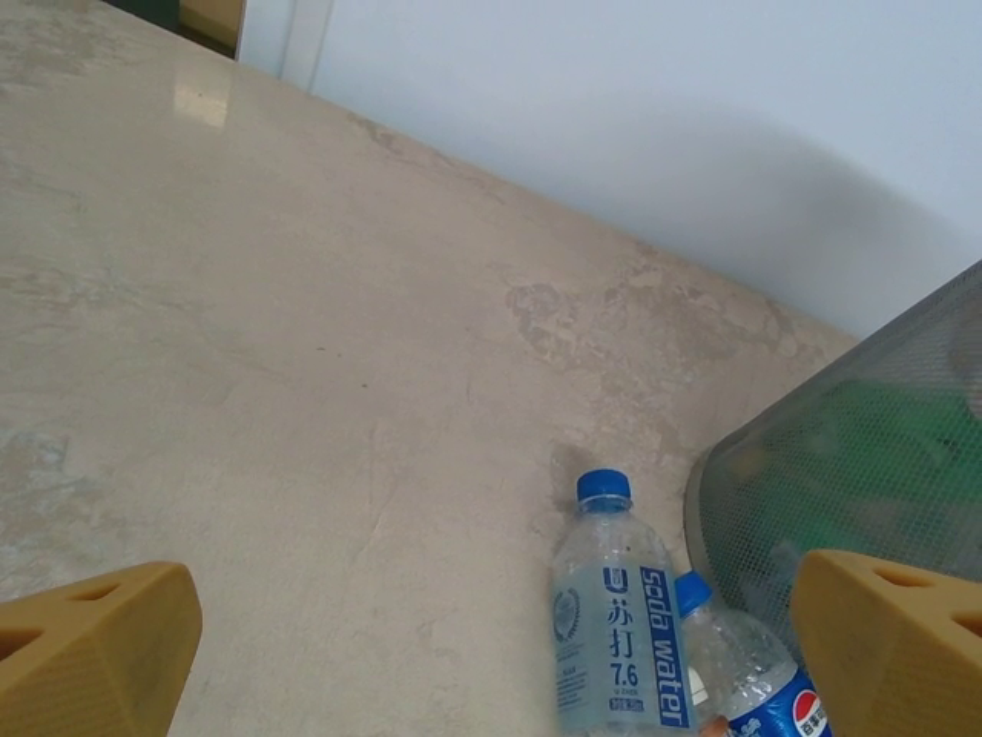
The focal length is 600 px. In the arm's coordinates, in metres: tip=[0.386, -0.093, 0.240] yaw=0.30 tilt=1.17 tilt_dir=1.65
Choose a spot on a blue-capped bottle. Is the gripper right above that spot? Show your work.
Blue-capped bottle: at (622, 674)
Spot straight below the gripper: (251, 734)
Error right in the picture ≈ 0.153 m
Error up in the picture ≈ 0.027 m
Picture right, in the arm's axes = (cos(yaw), sin(yaw)) = (cos(0.30), sin(0.30)) = (0.955, 0.296)
Picture up, in the arm's axes = (-sin(yaw), cos(yaw)) = (-0.296, 0.955)
Move = error right × picture right + error up × picture up = 0.153 × (0.955, 0.296) + 0.027 × (-0.296, 0.955) = (0.138, 0.071) m
Goal = tip + move = (0.386, -0.093) + (0.138, 0.071) = (0.524, -0.022) m
Length of the move = √(0.138² + 0.071²) = 0.155 m
Lined up (within 0.02 m)? 0.155 ≥ 0.02, so no
